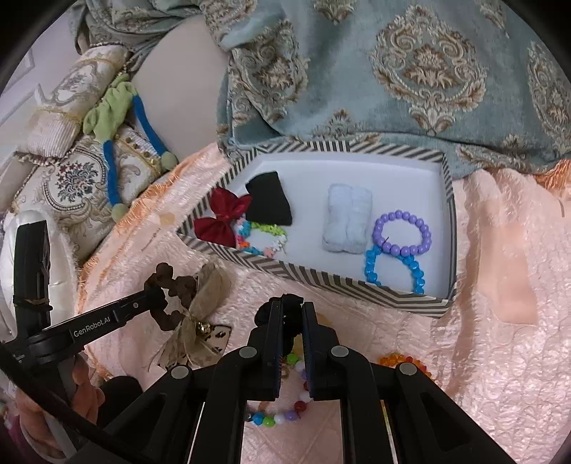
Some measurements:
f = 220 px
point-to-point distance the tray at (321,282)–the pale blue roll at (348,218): 67 millimetres
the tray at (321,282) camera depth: 187 millimetres
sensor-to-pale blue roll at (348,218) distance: 203 millimetres
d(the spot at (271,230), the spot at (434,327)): 205 millimetres
